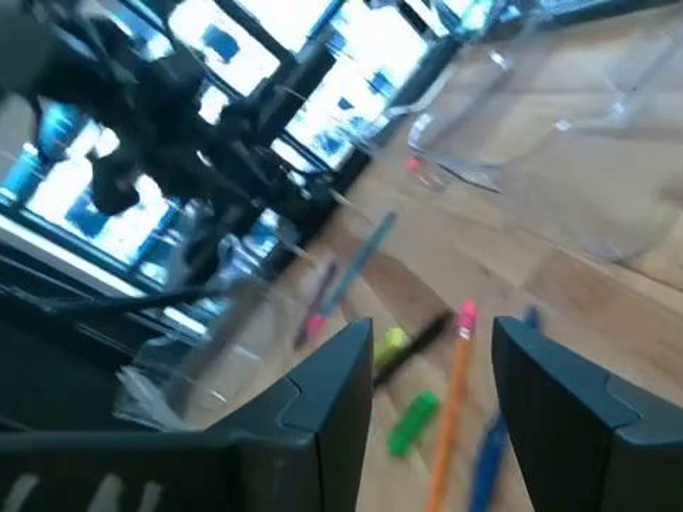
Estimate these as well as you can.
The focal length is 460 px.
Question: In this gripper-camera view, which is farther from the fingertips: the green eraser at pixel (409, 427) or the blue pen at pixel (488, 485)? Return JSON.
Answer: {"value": "green eraser"}

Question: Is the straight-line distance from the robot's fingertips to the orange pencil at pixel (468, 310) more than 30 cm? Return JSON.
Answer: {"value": false}

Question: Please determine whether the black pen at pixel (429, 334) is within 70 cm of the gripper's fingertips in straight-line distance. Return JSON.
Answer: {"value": true}

